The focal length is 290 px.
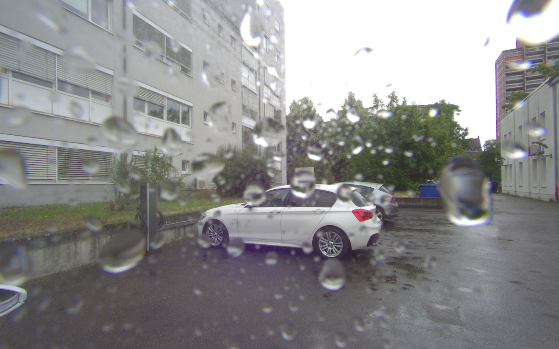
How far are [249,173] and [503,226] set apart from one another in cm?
975

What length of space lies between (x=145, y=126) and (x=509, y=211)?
61.2ft

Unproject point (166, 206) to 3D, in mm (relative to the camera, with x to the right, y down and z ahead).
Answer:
(-3583, 803, 9006)

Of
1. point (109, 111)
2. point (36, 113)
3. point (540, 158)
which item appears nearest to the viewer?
point (36, 113)

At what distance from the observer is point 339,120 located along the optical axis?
137 feet

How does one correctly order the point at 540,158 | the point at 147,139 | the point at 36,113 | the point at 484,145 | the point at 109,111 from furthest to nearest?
the point at 484,145 > the point at 540,158 > the point at 147,139 > the point at 109,111 > the point at 36,113

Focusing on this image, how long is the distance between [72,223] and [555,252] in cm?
996

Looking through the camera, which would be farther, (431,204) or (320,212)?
(431,204)

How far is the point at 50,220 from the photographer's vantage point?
5870 millimetres

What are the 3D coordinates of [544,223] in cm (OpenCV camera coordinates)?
(952, 150, 1027)

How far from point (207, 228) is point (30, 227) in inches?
123

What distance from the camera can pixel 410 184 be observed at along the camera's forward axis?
864 inches

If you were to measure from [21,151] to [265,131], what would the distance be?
62.6ft

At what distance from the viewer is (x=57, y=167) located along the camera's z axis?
32.1ft

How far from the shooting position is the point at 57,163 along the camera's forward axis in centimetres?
979

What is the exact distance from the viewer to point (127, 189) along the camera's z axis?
7.84 m

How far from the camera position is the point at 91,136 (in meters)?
10.9

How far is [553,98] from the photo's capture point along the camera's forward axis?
69.1 ft

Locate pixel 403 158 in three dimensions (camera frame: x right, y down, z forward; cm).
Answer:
(1048, -177, 2414)

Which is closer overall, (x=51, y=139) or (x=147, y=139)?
(x=51, y=139)

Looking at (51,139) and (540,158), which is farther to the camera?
(540,158)

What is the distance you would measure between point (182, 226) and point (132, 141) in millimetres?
6633

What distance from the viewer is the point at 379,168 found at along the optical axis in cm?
2272
